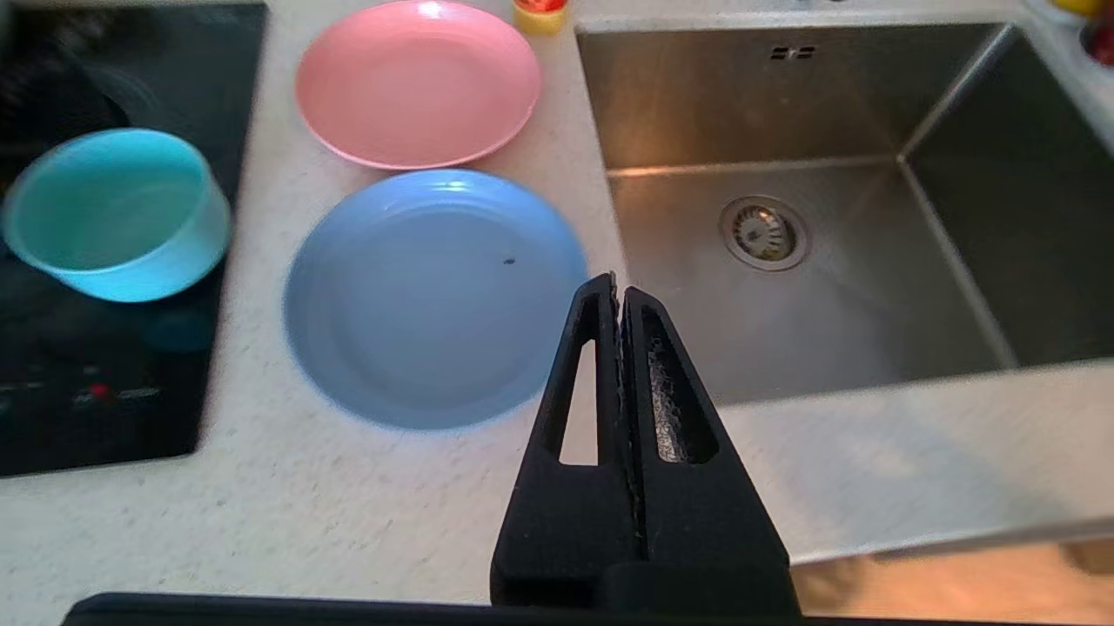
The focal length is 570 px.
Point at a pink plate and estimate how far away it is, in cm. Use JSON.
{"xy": [417, 82], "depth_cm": 49.6}
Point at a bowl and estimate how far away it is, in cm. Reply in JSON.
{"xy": [114, 213], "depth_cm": 39.2}
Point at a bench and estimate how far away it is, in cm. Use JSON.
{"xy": [347, 522], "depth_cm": 34.0}
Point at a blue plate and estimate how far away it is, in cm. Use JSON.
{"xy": [417, 303], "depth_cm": 39.8}
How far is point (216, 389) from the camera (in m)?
0.37
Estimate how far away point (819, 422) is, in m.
0.38
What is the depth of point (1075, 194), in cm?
58.3
